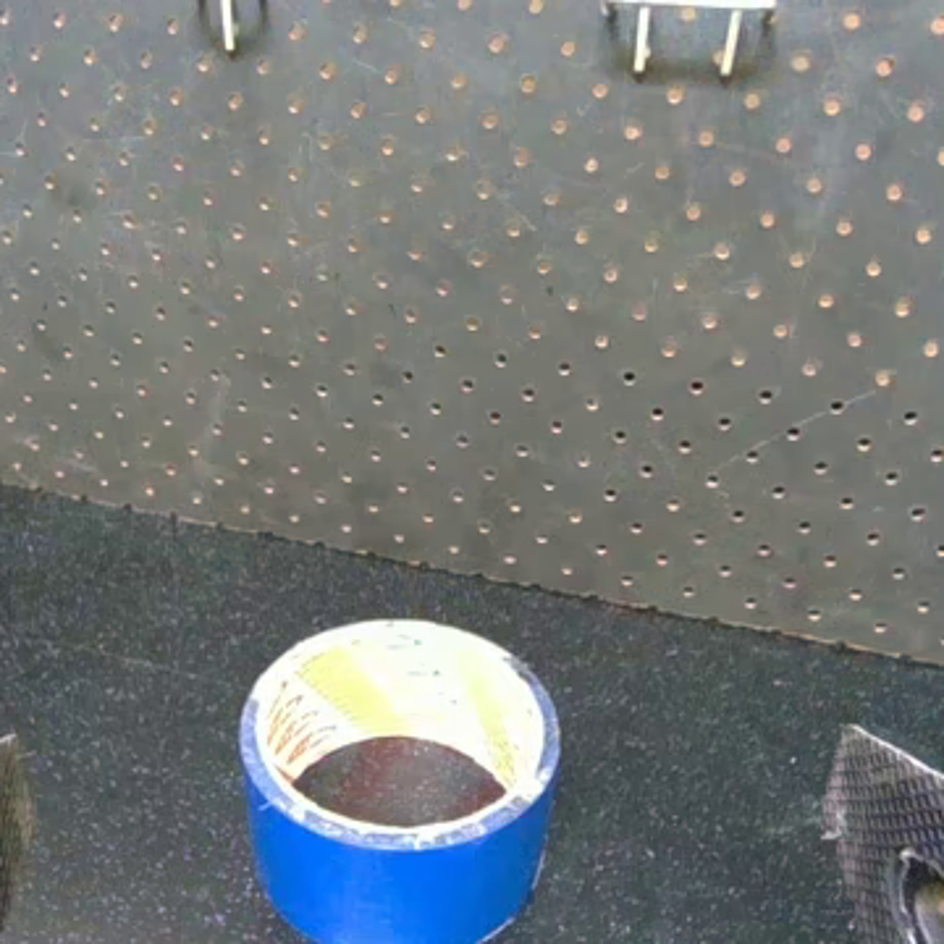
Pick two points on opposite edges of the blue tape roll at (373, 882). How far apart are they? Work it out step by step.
Actual span ≈ 8.5 cm
Opposite edges: (247, 782), (554, 782)
Span in pixels = 554 - 247 = 307 px
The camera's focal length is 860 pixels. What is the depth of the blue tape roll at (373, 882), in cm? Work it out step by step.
Depth = focal length * actual span / span in pixels = 860 * 8.5 / 307 = 23.8 cm
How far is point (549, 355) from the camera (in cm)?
34.3
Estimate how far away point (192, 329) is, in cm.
38.3
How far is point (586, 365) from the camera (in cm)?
34.1
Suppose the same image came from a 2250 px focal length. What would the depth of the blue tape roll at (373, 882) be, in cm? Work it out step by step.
Depth = focal length * actual span / span in pixels = 2250 * 8.5 / 307 = 62.3 cm
